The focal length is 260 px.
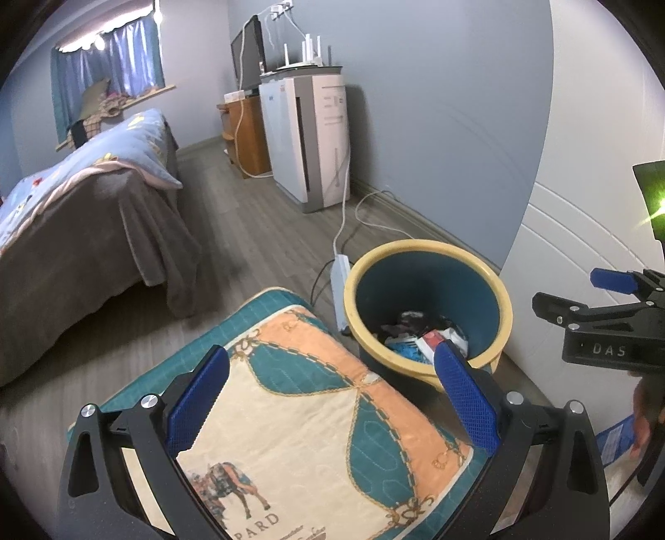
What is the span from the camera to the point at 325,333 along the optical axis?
34.9 centimetres

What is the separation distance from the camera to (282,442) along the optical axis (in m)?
0.242

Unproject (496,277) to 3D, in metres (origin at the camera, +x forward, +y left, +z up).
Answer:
(0.361, -0.270, -0.005)

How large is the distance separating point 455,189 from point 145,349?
104.6cm

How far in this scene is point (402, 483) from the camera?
0.191 m

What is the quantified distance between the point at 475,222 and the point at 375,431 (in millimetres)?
649

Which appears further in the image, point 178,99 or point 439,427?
point 178,99

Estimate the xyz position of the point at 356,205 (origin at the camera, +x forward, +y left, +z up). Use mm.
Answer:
(1072, -101, 295)

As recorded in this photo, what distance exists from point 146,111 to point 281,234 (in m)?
1.486

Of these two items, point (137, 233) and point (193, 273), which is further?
point (193, 273)

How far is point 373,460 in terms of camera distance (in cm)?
21.6

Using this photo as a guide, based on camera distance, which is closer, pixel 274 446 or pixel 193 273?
pixel 274 446

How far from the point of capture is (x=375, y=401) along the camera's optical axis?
10.52 inches

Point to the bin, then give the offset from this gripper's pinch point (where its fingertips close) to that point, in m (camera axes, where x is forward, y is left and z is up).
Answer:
[428,308], offset (0.385, -0.203, -0.037)

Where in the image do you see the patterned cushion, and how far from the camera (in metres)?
(316, 416), 0.261 metres

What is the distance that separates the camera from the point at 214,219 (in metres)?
1.093

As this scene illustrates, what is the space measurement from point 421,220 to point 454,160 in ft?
0.872

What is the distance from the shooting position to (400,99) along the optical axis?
0.674m

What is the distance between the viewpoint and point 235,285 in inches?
30.17
